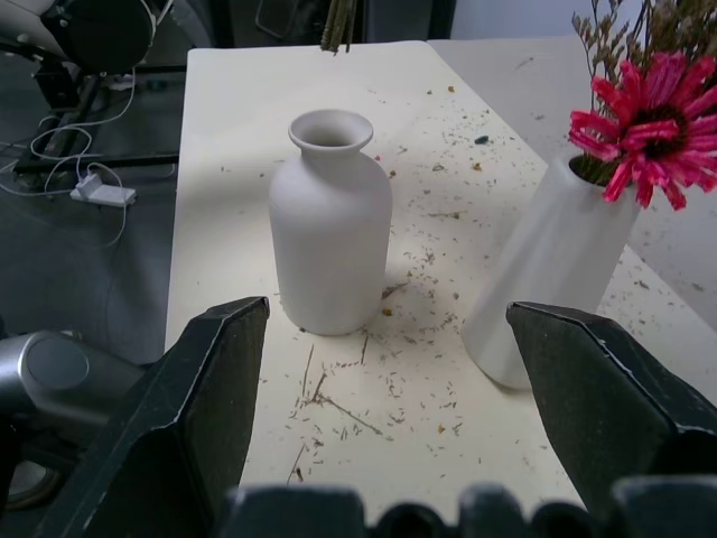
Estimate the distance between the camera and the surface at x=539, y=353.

9 centimetres

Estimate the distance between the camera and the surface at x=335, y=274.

27 centimetres

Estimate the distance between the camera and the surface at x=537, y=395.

9 centimetres

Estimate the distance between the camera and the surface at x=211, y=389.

7 centimetres

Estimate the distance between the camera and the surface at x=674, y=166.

16 centimetres

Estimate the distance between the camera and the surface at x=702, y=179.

16 centimetres

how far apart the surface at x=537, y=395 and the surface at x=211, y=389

7 centimetres

